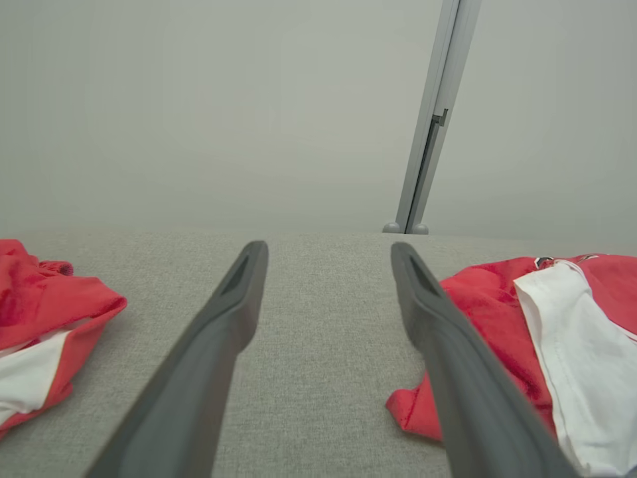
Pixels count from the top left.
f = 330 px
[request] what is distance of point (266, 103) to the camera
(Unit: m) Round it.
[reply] 0.62 metres
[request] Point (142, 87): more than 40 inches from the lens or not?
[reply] No
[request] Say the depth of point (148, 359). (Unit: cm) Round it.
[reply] 24 centimetres
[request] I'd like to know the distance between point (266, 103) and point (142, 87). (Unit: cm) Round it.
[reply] 23 centimetres
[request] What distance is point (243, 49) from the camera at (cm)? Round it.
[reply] 57 centimetres
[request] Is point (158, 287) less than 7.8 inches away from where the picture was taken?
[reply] No
